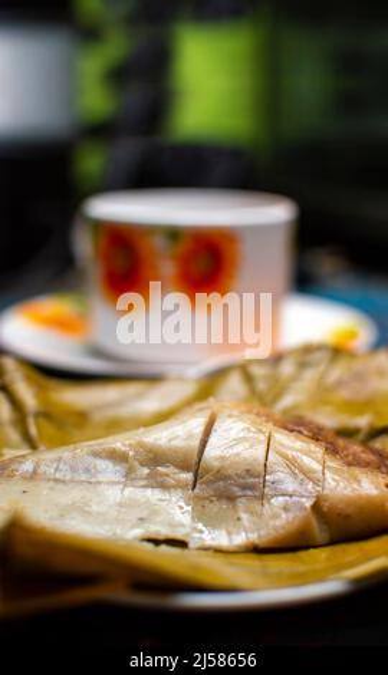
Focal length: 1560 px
Width of the white cup located at <178, 263> greater than 6 cm? Write 1 for yes and 0 for no. 1
I want the one farther from the camera, the white cup located at <178, 263> or the cut slice of tamale located at <230, 483>. The white cup.
